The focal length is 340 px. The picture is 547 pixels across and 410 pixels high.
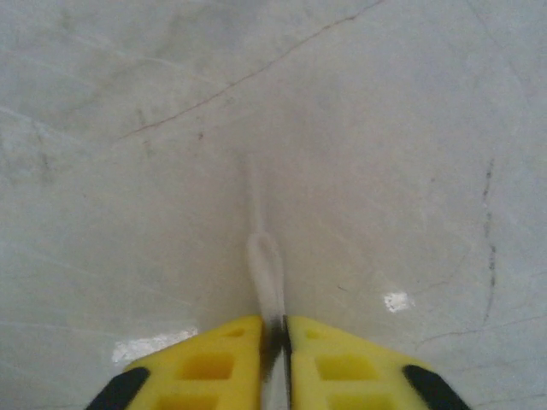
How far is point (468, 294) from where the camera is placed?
9.2 centimetres

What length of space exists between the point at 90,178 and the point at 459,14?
96mm

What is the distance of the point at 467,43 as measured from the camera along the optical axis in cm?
7.6

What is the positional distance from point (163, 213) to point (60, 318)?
46 mm

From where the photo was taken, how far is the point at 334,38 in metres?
0.076

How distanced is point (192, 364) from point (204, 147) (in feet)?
0.162

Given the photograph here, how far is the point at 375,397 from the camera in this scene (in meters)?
0.058

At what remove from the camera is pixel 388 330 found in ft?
0.313

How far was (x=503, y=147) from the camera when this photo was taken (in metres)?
0.082

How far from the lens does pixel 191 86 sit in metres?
0.079

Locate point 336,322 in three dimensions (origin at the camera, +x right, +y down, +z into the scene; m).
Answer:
(0.019, 0.033, 0.095)

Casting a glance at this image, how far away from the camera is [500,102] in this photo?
0.079 m

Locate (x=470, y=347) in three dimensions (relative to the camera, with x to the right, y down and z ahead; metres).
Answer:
(0.058, 0.041, 0.097)

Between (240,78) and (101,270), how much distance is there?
63 millimetres
